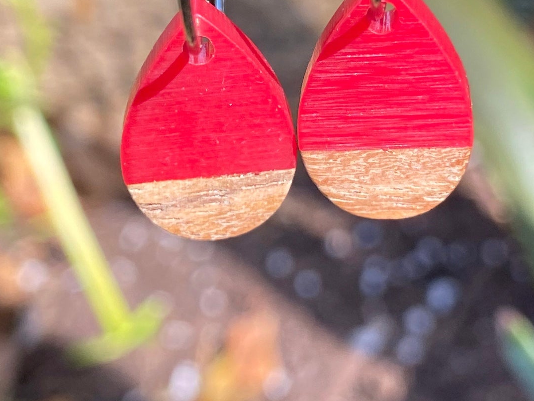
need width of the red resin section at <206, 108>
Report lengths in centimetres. Approx. 1.5 centimetres
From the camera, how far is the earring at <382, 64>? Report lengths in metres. Approx. 0.099 metres
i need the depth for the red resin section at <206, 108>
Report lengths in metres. Approx. 0.100 metres
